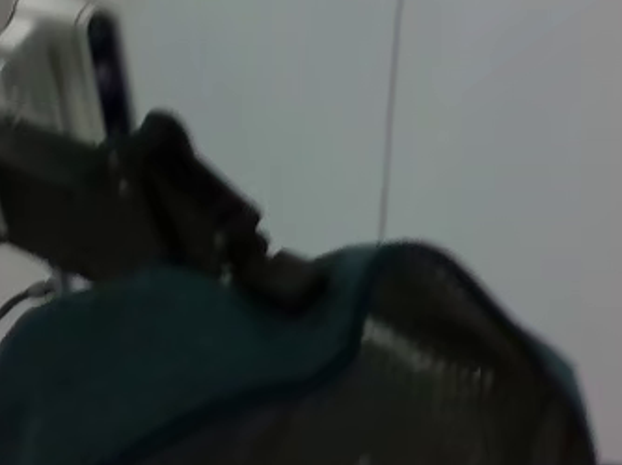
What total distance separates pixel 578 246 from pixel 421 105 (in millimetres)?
156

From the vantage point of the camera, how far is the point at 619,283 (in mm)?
576

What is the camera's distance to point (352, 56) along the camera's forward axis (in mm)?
769

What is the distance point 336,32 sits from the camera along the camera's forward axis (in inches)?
31.03

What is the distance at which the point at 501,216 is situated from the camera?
2.110ft

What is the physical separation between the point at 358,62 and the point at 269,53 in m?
0.112

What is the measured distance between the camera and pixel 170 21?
3.249 ft

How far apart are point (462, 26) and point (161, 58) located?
0.388 m

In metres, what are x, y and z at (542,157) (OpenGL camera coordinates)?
(0.125, 0.041, -0.623)

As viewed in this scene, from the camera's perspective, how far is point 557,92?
0.620m

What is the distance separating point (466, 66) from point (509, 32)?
0.120 ft

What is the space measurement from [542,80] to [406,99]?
11.3 cm

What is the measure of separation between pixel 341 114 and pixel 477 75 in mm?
128

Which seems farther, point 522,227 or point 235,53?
point 235,53

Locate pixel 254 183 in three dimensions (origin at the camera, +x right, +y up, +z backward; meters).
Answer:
(-0.043, 0.038, -0.853)

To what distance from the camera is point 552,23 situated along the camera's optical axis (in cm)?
62.7

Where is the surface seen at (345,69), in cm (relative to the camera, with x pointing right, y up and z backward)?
(2.4, 11.2, -77.6)

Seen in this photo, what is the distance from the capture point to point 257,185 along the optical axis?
847mm

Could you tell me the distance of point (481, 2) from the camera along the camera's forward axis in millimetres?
674
